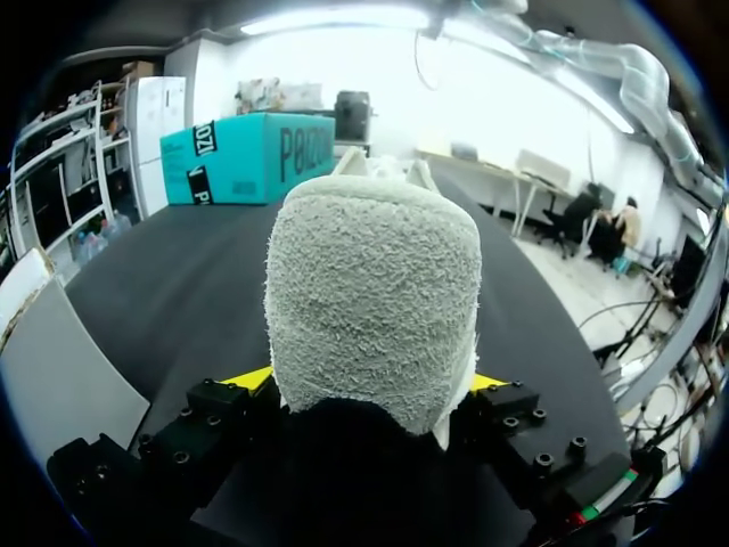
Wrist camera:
Input: From this vantage point, how far off is the surface at [211, 315]? Reply in plain English.
Output: I'd estimate 0.16 metres.
Input: From this vantage point, how far off is the surface at [504, 176]? Reply in plain English.
Output: I'd estimate 2.24 metres.
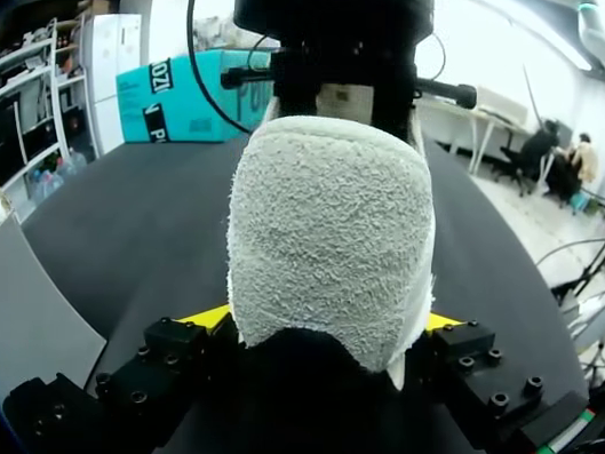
Input: From this vantage point, how far off is the surface at [469, 44]? Reply in plain English.
Output: I'd estimate 1.89 metres.
Input: From this vantage point, how far off is the surface at [174, 41]? Reply in plain English.
Output: I'd estimate 2.30 metres.
